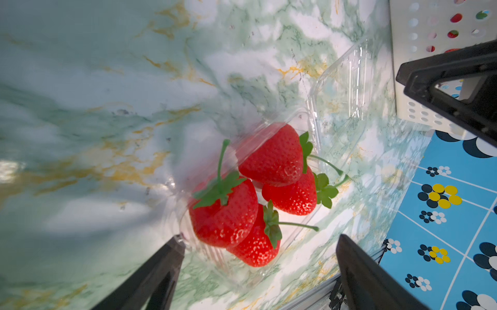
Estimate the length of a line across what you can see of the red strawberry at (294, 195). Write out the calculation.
True size: about 3.5 cm
Endpoints: (273, 204), (315, 187)
Size in the image = sqrt((315 - 273)^2 + (204 - 187)^2) = 45 px
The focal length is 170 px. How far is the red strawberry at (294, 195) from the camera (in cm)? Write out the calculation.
Distance from the camera = focal length * true size / size in the image = 170 * 3.5 / 45 = 13.2 cm
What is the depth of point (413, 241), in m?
0.607
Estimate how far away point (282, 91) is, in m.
0.132
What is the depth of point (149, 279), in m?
0.068
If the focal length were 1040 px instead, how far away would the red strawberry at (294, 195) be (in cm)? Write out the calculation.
Distance from the camera = focal length * true size / size in the image = 1040 * 3.5 / 45 = 80.9 cm
